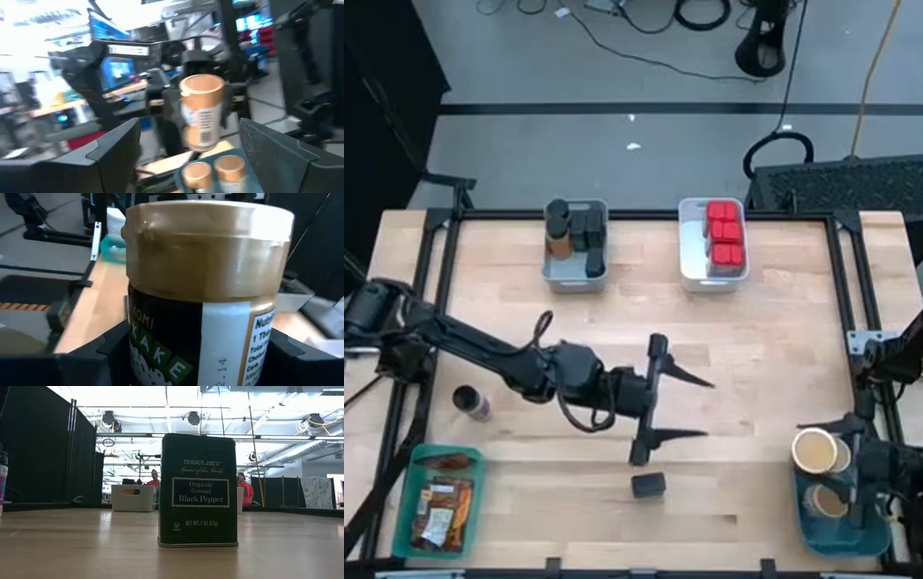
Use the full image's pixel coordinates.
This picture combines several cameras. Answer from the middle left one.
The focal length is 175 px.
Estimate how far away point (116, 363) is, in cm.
6.4
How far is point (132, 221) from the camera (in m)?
0.062
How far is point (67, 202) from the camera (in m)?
3.286
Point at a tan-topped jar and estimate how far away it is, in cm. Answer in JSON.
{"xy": [207, 284], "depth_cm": 5.4}
